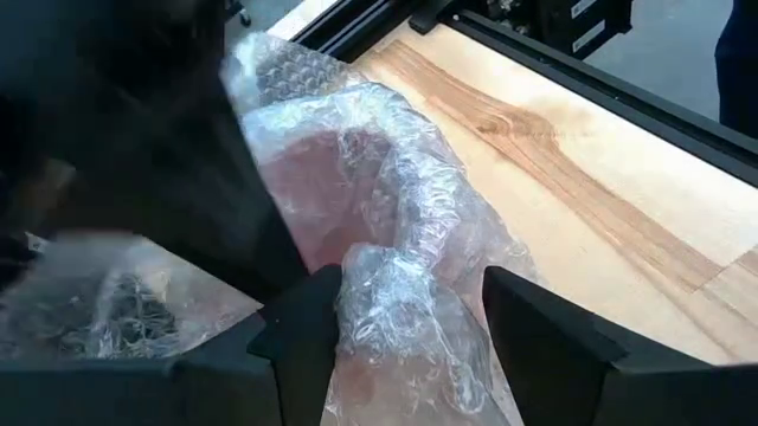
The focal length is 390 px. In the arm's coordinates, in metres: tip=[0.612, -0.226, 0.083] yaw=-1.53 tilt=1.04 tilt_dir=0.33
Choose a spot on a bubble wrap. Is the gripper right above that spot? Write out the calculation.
Bubble wrap: at (417, 270)
Going straight down, the gripper lands at: (417, 283)
Offset right in the image: about 0.003 m
Offset up in the image: about -0.001 m
Image right, in the arm's axes = (cos(yaw), sin(yaw)) = (cos(-1.53), sin(-1.53)) = (0.041, -0.999)
Image up, in the arm's axes = (-sin(yaw), cos(yaw)) = (0.999, 0.041)
Move = offset right * image right + offset up * image up = 0.003 * (0.041, -0.999) + (-0.001) * (0.999, 0.041) = (-0.001, -0.003) m
Goal = tip + move = (0.612, -0.226) + (-0.001, -0.003) = (0.611, -0.229) m
Distance to move = sqrt((-0.001)^2 + (-0.003)^2) = 0.003 m
Lined up (within 0.02 m)? 0.003 < 0.02, so yes
